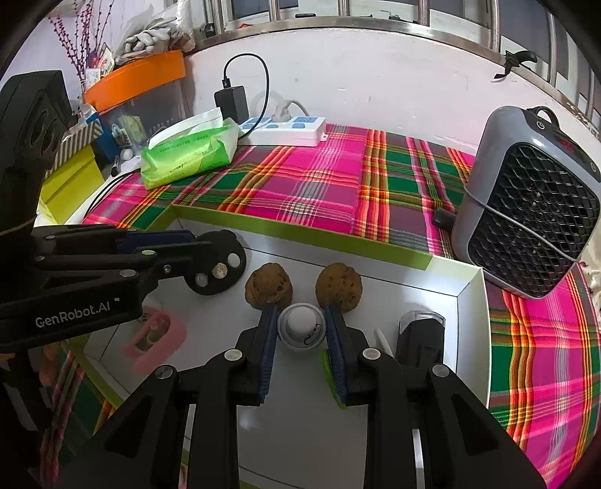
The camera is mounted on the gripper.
Q1. Between the surface at column 239, row 311 and the surface at column 318, row 317, what's closest to the camera? Tell me briefly.
A1. That would be the surface at column 318, row 317.

Q2. How far from the camera would you say the surface at column 230, row 335 is (inches)? Tell me briefly.
A2. Maybe 5 in.

Q3. between the surface at column 180, row 348 and the surface at column 451, row 143 which is further from camera
Tell me briefly.
A3. The surface at column 451, row 143.

Q4. Tell me the distance from the viewpoint to the surface at column 352, row 136. Report lengths in inches. Tell me briefly.
A4. Approximately 13 in.

Q5. So how far is the surface at column 318, row 317 from the surface at column 180, row 348 (inches)? Tell me briefly.
A5. Straight line: 4 in.

Q6. How much distance separates the camera from the surface at column 242, row 324 (inches)? Tell me briefly.
A6. 5 in.

Q7. Report the point-to-point distance between the surface at column 242, row 324 and the surface at column 451, row 143. Report lengths in inches. Tell me briefly.
A7. Somewhere around 17 in.

